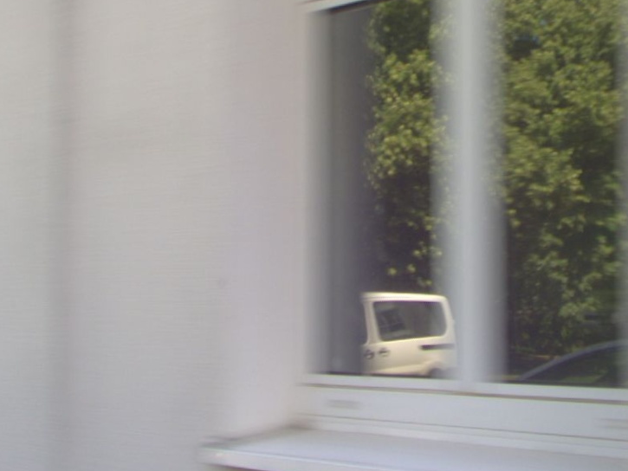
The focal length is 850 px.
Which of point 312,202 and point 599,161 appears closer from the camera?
point 312,202

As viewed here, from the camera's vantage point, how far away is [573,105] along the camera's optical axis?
7070 millimetres

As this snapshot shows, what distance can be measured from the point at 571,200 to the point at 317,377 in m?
4.50

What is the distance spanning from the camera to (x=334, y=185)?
9.17 ft

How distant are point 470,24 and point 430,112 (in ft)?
16.7

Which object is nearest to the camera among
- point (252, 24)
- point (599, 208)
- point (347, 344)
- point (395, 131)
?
point (252, 24)

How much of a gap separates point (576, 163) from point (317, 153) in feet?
14.4

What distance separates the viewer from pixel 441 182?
774cm

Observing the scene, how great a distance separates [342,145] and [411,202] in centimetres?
427

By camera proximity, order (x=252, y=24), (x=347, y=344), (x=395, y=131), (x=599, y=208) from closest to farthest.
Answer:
(x=252, y=24) < (x=347, y=344) < (x=599, y=208) < (x=395, y=131)

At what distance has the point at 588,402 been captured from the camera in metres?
6.42

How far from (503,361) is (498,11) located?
0.94 meters

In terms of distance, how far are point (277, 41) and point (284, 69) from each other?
0.09 meters

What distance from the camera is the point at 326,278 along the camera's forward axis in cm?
266

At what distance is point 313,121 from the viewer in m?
2.76

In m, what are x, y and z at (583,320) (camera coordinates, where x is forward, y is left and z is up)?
(6.51, -2.07, -0.63)

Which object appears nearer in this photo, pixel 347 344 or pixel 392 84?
pixel 347 344

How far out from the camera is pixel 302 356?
8.82 feet

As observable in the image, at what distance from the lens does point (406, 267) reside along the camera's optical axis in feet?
23.3

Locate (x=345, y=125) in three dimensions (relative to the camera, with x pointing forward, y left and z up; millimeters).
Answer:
(2976, -112, 368)

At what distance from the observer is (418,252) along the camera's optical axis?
24.0ft

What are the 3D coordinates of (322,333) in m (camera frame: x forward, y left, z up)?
(2.66, -0.03, -0.30)

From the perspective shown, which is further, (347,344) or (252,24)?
(347,344)
